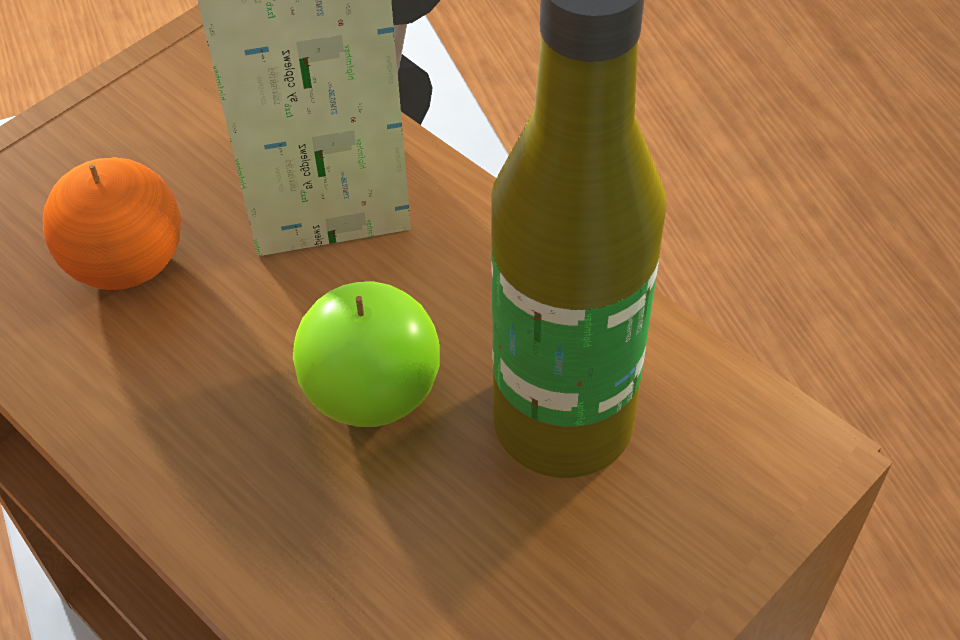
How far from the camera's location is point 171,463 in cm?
55.1

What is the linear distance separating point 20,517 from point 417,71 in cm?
45.5

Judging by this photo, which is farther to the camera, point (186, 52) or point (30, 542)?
point (30, 542)

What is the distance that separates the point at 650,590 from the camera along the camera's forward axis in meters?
0.51

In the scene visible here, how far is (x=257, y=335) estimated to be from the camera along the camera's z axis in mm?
590

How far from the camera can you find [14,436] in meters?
0.79

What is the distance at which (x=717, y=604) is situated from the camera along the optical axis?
1.669 feet

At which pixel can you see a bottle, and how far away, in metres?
(575, 248), 0.429 metres

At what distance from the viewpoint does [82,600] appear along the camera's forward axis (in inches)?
36.92

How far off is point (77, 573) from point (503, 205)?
1.998ft

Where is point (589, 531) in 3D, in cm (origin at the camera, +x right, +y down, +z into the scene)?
(4.4, 8.5, 52.9)

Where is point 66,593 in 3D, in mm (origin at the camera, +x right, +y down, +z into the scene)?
(-293, 194, 933)

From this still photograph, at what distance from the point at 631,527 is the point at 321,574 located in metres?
0.12

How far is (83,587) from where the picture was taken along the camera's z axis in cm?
94.4

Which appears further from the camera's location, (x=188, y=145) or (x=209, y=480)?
(x=188, y=145)

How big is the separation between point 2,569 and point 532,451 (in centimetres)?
143.9

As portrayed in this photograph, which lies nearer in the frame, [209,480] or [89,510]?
[209,480]

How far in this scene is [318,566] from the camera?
52.1 cm
